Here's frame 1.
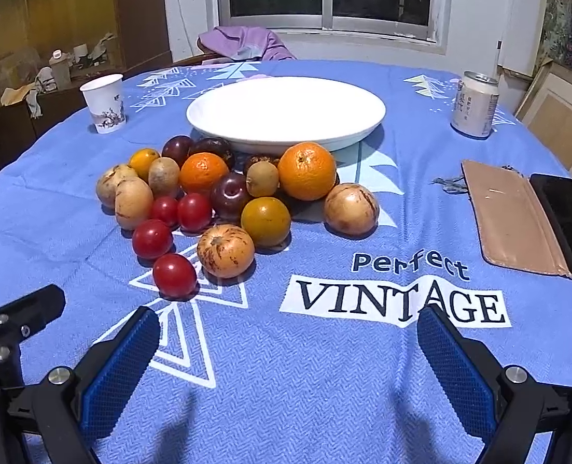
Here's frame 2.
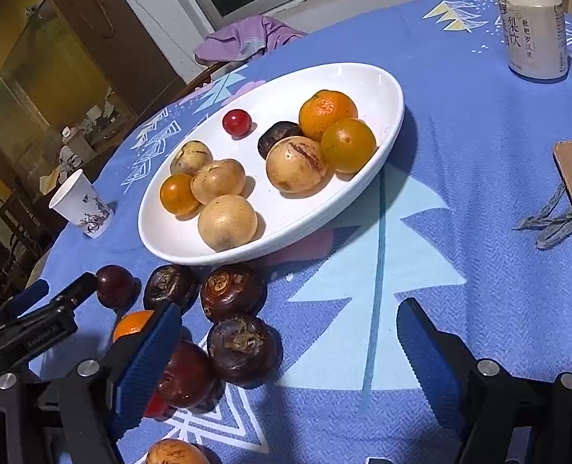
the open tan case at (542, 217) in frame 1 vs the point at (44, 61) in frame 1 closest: open tan case at (542, 217) in frame 1
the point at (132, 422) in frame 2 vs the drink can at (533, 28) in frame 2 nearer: point at (132, 422) in frame 2
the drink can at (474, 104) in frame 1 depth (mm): 367
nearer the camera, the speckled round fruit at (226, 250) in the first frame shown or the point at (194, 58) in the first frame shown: speckled round fruit at (226, 250) in the first frame shown
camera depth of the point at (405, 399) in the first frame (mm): 147
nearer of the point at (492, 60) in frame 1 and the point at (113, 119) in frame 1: point at (113, 119) in frame 1
